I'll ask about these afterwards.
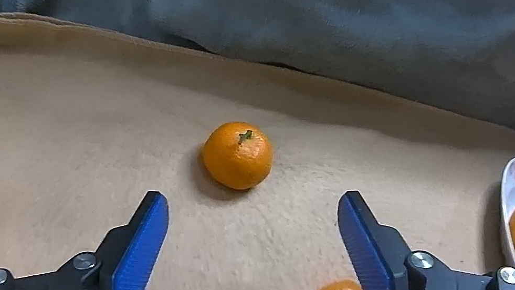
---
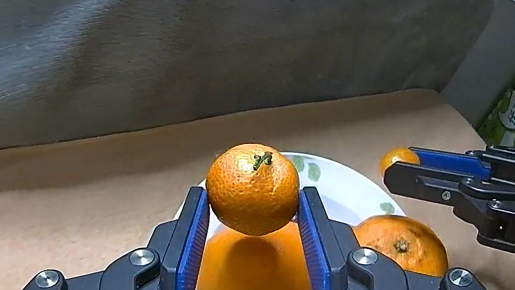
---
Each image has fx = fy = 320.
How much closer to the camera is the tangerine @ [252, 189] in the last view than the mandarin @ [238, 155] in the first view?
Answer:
50 mm
